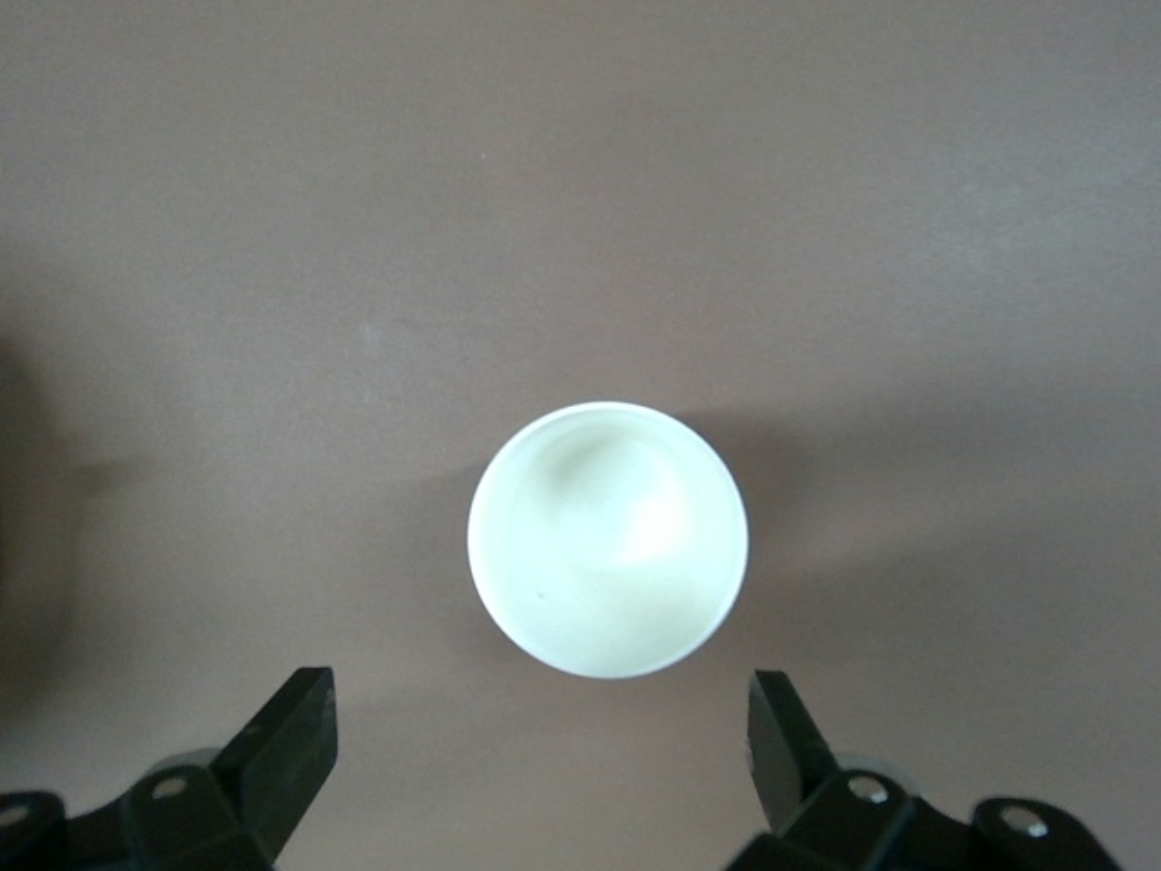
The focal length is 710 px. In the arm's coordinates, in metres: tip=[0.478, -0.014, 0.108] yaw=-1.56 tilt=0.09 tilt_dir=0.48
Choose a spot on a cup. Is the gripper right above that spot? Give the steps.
Cup: pixel (610, 539)
Where the gripper would land: (553, 668)
Gap right in the image ~ 0.015 m
Gap up in the image ~ 0.023 m
Image right, in the arm's axes = (cos(yaw), sin(yaw)) = (cos(-1.56), sin(-1.56)) = (0.011, -1.000)
Image up, in the arm's axes = (-sin(yaw), cos(yaw)) = (1.000, 0.011)
Move = gap right * image right + gap up * image up = 0.015 * (0.011, -1.000) + 0.023 * (1.000, 0.011) = (0.023, -0.015) m
Target = tip + move = (0.478, -0.014) + (0.023, -0.015) = (0.501, -0.029) m
Length of the move = sqrt(0.023**2 + (-0.015)**2) = 0.027 m
Lined up (within 0.02 m)? 0.027 >= 0.02, so no
